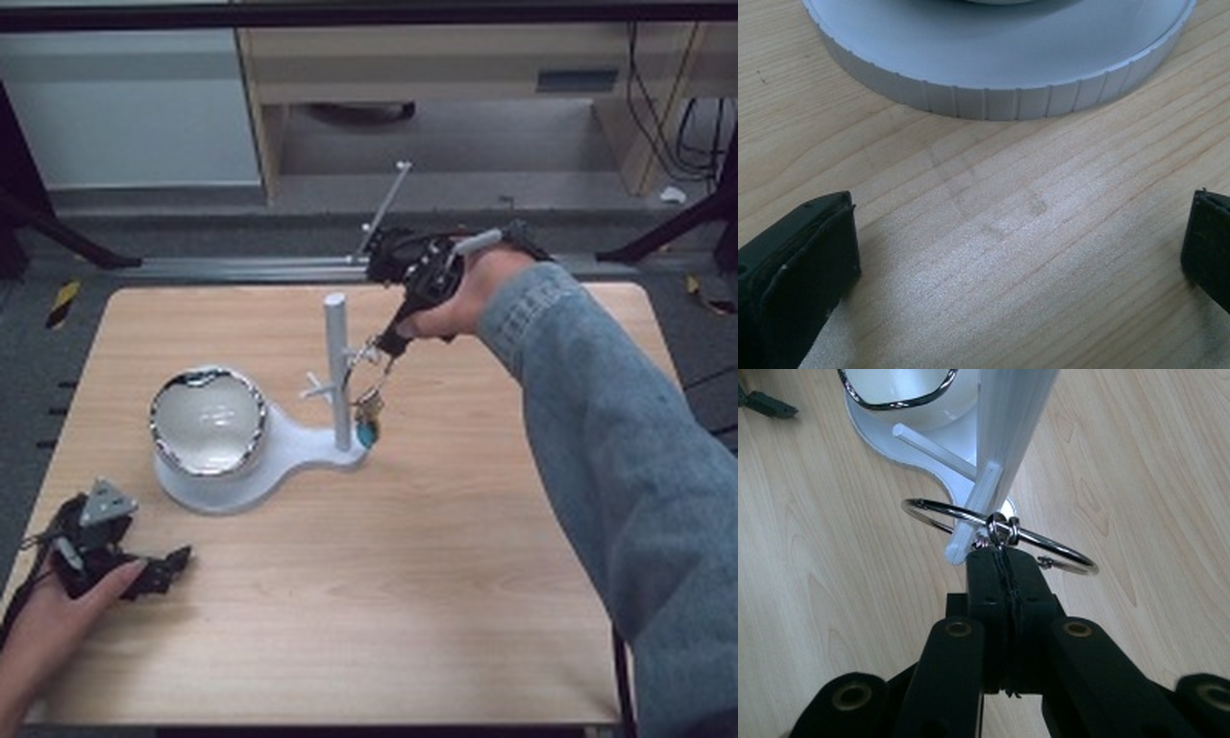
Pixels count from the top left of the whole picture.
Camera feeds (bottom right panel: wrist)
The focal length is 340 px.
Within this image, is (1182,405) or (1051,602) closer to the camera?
(1051,602)

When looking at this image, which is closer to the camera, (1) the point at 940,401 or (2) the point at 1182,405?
(1) the point at 940,401

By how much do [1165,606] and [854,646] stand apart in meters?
0.294

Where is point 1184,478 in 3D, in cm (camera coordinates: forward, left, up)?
(32.8, -19.2, 7.2)

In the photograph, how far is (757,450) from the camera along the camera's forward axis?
316mm

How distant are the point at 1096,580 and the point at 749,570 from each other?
1.087 ft

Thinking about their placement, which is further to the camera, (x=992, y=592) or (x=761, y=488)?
(x=761, y=488)

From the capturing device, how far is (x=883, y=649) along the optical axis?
309mm

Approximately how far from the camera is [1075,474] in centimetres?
32.5

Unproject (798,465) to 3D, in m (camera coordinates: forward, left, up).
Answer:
(0.317, 0.181, 0.086)

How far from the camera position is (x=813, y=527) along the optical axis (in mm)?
314

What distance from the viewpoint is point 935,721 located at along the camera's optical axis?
4.9cm

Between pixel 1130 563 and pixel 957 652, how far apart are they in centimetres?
29.5

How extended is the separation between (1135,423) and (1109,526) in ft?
0.344

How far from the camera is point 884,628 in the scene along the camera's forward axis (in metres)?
0.310

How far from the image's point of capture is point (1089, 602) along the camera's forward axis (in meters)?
0.318

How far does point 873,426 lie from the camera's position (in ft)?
1.029
